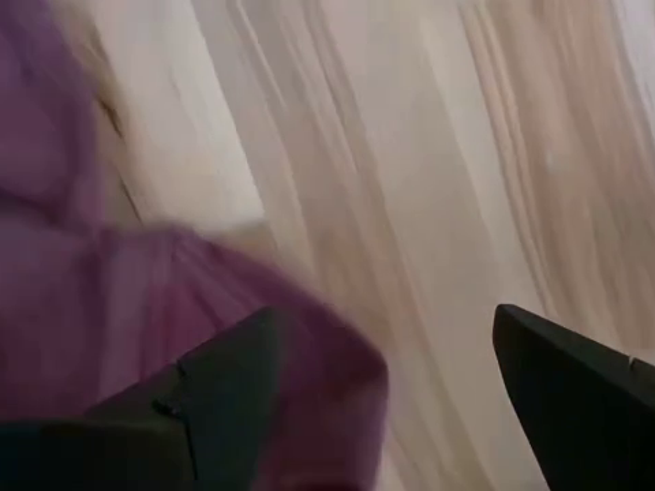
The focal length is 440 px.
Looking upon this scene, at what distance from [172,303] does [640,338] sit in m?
0.197

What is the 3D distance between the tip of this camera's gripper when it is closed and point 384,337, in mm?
88

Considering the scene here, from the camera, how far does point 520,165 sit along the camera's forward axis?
18.0cm

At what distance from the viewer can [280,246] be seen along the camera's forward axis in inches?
7.76

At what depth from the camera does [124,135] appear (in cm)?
20.4

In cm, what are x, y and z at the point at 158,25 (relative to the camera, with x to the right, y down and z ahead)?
(-7.4, -9.7, 19.8)

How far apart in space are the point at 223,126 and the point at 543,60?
0.452 ft

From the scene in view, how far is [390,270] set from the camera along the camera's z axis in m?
0.191

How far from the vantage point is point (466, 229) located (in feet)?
0.607

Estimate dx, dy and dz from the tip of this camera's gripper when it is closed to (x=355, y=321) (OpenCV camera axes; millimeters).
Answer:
(-4, 14, 86)

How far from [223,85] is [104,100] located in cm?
5.6

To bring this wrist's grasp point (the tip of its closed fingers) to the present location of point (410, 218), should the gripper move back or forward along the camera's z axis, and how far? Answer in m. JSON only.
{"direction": "forward", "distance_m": 0.080}

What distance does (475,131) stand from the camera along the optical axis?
0.597ft

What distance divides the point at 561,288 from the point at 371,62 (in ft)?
0.408

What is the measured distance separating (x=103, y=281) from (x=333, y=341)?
9.6 centimetres

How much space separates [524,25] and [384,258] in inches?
4.41

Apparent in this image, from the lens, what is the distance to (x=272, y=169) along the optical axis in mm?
195

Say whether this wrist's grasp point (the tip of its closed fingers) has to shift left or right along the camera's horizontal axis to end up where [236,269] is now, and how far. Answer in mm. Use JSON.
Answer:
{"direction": "left", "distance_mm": 55}

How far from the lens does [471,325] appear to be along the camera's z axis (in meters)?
0.187

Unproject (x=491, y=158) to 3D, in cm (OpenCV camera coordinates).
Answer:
(6.9, -3.6, 18.2)

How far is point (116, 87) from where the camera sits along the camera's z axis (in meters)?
0.203

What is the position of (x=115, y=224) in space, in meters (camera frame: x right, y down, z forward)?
(-0.096, -0.010, 0.207)
